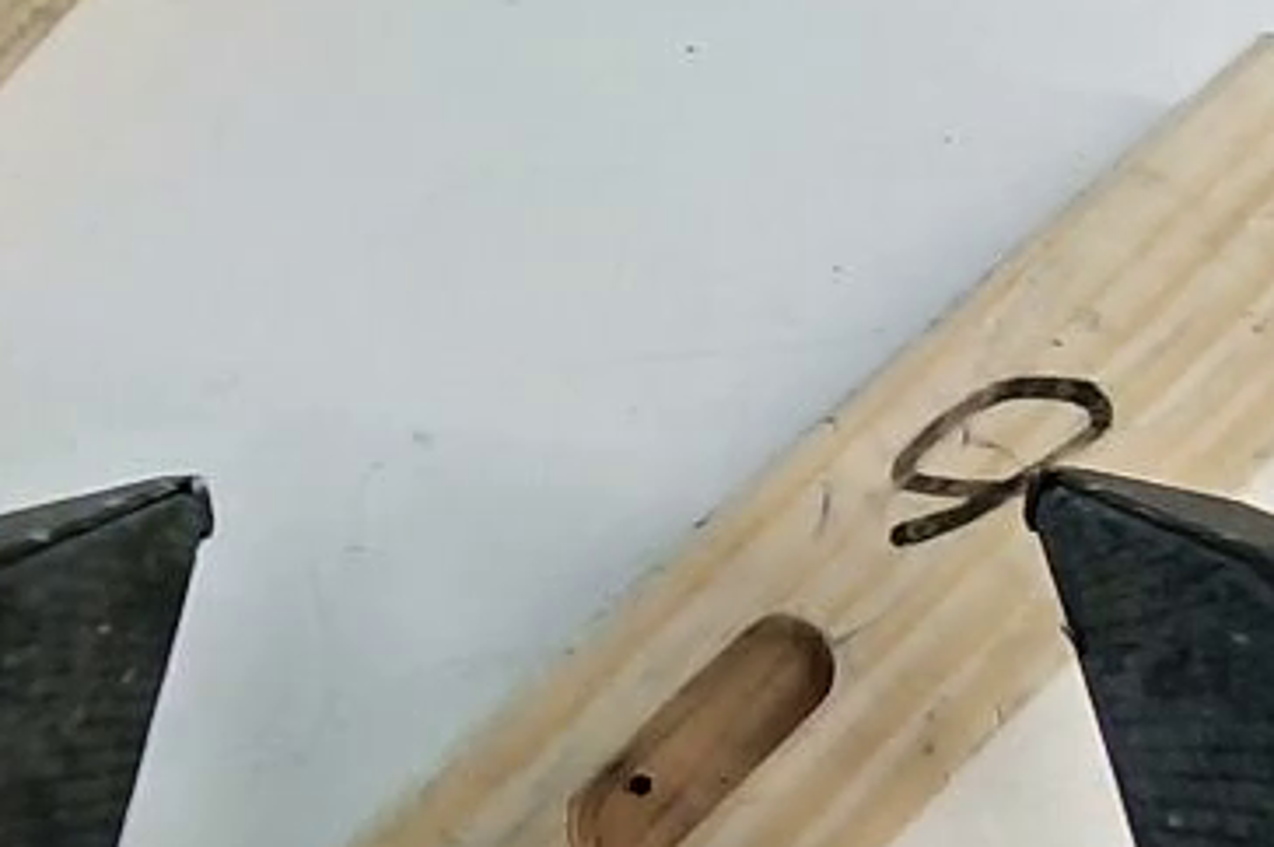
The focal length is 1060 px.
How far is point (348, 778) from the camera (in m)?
0.125
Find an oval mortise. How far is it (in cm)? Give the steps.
Location: (764, 684)
Opposite edges: (663, 704), (739, 782)
Span in pixels = √((739 - 663)² + (782 - 704)²) = 109 px
Actual span ≈ 1.1 cm
Distance from the camera = focal length × actual span / span in pixels = 1060 × 1.1 / 109 = 10.7 cm
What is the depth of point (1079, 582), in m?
0.091
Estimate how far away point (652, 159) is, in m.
0.153
